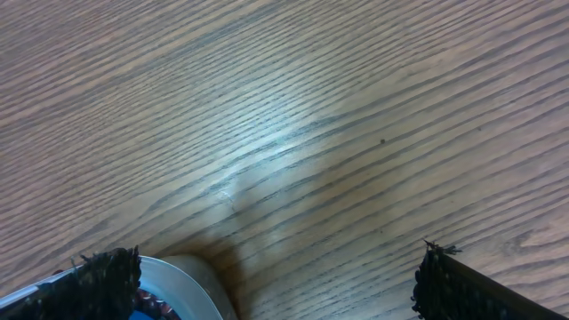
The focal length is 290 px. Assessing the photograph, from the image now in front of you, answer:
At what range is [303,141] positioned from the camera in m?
0.187

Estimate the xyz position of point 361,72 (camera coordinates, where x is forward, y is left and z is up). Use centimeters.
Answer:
(18.4, -5.1, 5.5)

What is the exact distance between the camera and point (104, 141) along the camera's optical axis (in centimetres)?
19.7

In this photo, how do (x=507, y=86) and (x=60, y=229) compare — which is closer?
(x=507, y=86)

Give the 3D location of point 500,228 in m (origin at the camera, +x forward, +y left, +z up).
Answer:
(0.178, -0.136, -0.044)

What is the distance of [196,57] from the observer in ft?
0.629

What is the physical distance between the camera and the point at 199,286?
12.9 centimetres

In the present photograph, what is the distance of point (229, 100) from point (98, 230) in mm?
128

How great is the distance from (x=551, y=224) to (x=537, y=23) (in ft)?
0.407

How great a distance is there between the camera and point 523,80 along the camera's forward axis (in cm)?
17.7

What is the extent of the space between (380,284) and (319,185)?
0.244 feet

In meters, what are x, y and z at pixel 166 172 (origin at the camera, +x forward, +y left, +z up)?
(0.193, 0.077, -0.009)

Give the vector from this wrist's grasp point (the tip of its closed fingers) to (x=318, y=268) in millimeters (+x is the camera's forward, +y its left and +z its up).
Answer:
(91, -24, -36)

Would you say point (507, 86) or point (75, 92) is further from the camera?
point (75, 92)

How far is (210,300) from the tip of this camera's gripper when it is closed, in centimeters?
5.3

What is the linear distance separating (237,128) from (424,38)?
0.433 feet

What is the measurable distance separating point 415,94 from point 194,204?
16.0 centimetres

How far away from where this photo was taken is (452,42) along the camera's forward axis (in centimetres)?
18.0

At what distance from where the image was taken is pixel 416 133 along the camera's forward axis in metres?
0.182

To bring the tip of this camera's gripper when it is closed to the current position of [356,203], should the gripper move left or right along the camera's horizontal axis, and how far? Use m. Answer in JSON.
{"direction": "right", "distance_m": 0.047}

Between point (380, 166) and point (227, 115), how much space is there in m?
0.105

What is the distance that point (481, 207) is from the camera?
0.179 m

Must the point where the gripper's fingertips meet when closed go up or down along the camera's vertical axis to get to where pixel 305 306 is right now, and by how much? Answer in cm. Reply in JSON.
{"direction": "down", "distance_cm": 6.1}

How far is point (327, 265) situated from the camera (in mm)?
186
